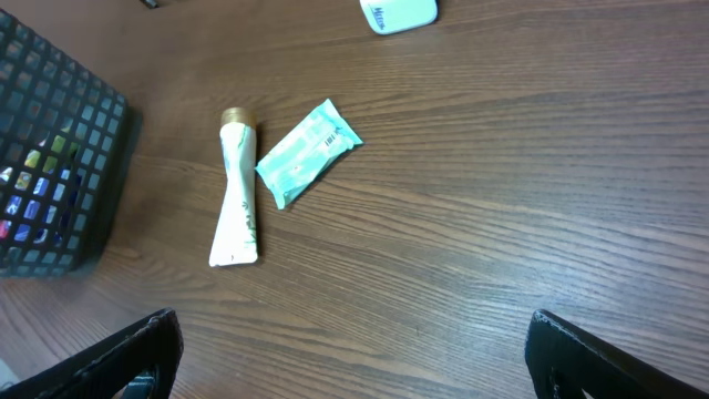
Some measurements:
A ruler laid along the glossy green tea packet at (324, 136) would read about 13 centimetres.
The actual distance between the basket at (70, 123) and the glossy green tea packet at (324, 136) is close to 45 centimetres.
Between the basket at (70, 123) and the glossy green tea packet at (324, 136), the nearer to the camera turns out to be the glossy green tea packet.
